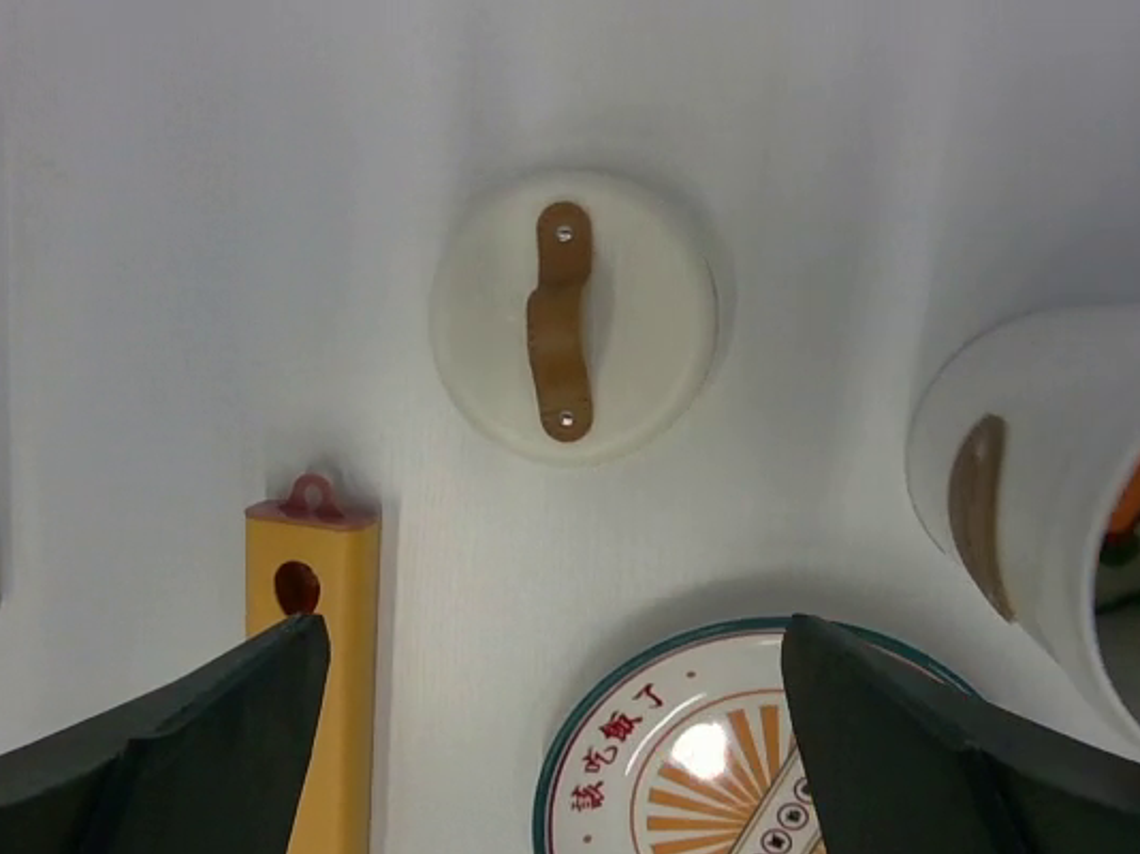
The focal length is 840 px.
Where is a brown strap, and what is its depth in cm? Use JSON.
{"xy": [972, 496], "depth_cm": 23.1}
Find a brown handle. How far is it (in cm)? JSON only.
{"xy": [564, 225], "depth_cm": 28.8}
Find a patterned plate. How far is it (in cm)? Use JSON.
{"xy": [677, 844], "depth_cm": 35.7}
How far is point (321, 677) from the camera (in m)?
0.15
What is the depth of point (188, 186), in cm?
33.3
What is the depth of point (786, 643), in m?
0.15
